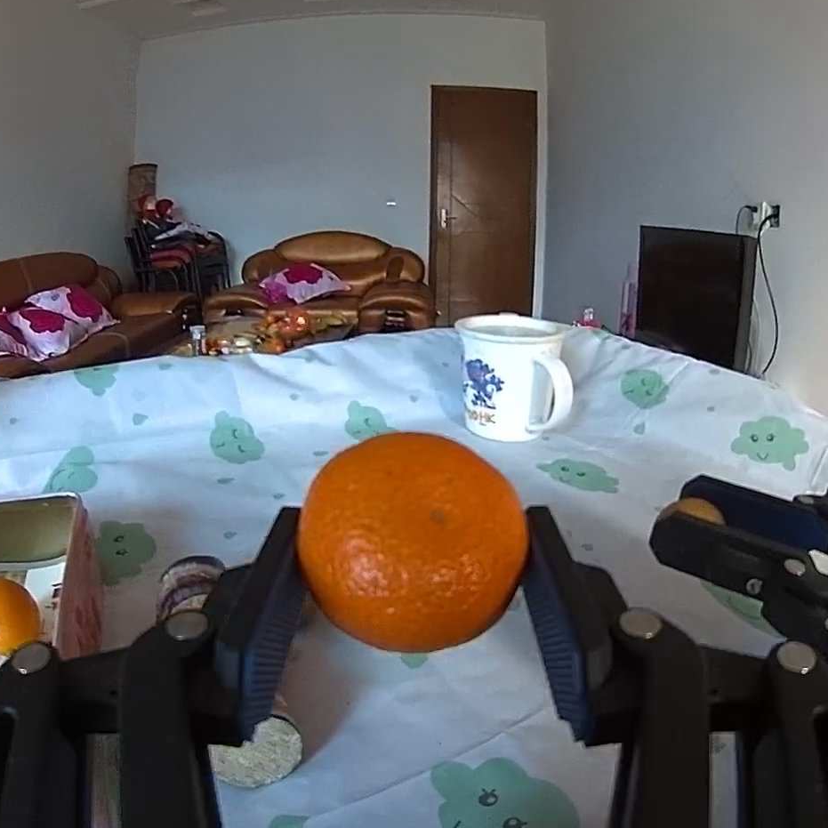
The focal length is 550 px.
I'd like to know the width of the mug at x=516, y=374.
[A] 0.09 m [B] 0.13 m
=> A
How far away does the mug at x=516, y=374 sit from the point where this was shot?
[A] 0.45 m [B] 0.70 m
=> A
